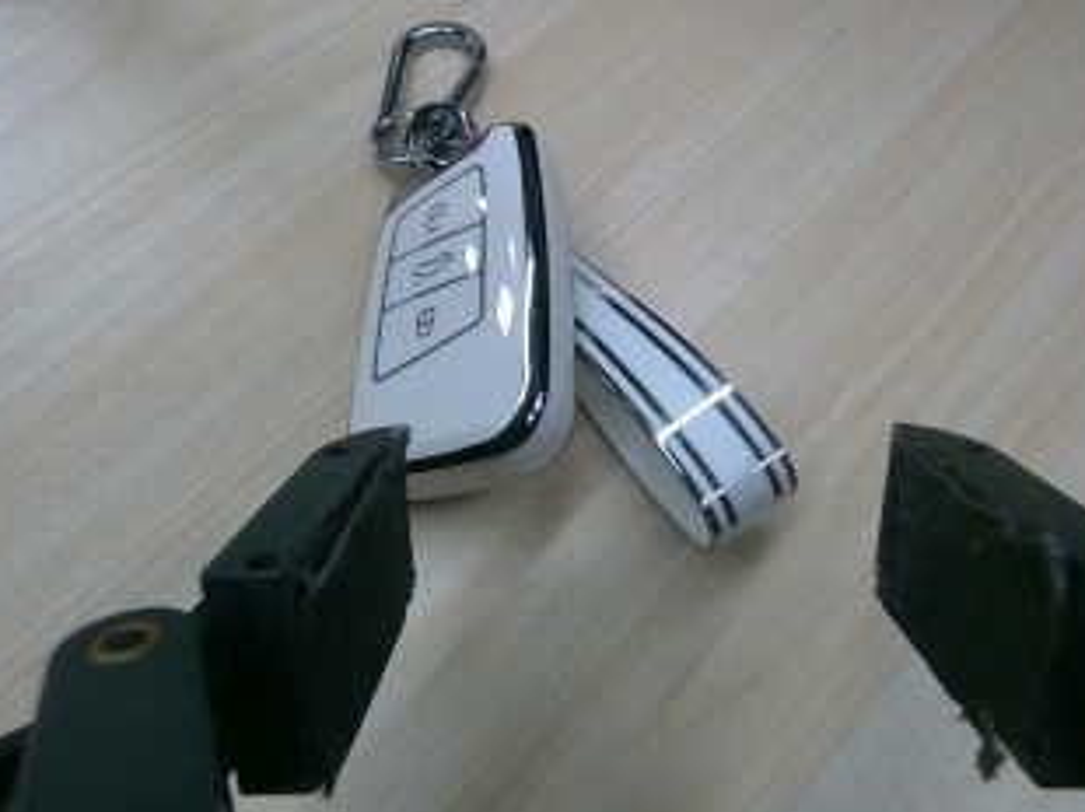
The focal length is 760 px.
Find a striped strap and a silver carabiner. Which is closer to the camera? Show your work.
Striped strap: at (698, 446), depth ≈ 12.0 cm
Silver carabiner: at (435, 131), depth ≈ 16.2 cm
Compare the depths: 12.0 < 16.2
Answer: striped strap
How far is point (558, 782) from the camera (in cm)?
11.9
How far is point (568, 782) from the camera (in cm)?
11.9
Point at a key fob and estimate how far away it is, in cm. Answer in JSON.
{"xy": [467, 330], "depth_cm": 12.4}
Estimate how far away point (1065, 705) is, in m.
0.07
